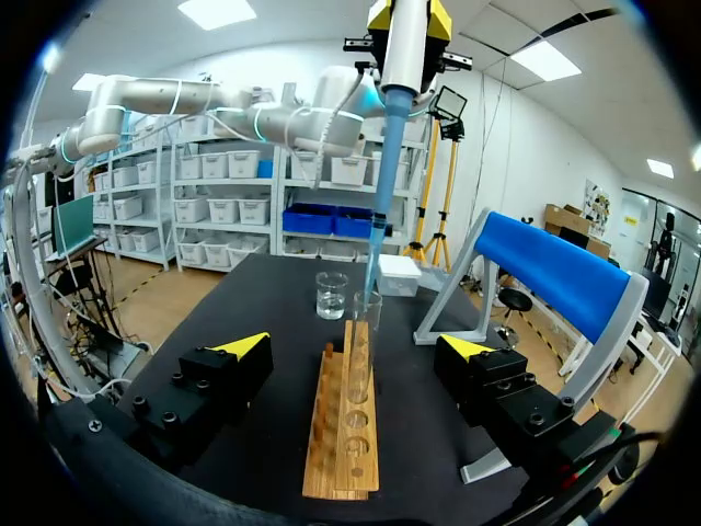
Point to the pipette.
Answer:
(404, 56)

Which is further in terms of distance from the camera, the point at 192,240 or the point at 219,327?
the point at 192,240

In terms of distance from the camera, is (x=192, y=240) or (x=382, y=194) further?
(x=192, y=240)

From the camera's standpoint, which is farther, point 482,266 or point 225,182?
point 482,266

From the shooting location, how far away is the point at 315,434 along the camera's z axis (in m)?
0.199

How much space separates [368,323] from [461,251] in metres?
0.265

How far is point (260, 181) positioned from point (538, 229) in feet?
6.275

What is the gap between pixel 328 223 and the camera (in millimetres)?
1799

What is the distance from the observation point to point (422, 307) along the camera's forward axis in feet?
1.784

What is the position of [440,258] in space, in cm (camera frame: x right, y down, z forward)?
(97.1, 2.2, 250.6)

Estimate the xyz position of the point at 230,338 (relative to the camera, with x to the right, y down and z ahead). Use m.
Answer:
(-0.229, 0.150, 0.361)

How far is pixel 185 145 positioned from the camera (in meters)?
1.811

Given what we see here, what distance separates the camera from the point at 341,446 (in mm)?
148

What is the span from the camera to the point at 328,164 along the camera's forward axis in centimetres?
181.1

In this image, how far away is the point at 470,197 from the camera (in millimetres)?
2324

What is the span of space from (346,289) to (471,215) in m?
2.308

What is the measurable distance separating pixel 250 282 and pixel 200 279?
72.09 inches

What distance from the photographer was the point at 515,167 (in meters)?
2.212
